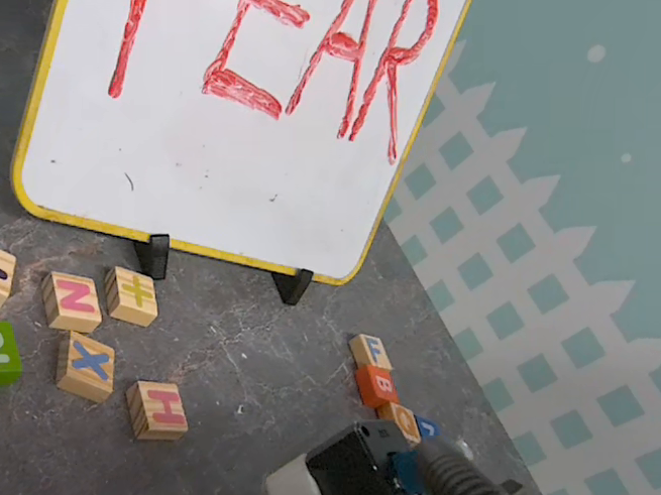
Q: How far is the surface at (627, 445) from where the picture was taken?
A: about 0.736 metres
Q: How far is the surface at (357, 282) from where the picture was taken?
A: about 0.695 metres
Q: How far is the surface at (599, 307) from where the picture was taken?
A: about 0.762 metres
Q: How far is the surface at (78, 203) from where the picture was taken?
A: about 0.391 metres
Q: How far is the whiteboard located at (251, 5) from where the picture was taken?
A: about 0.452 metres
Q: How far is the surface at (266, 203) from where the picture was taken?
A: about 0.516 metres
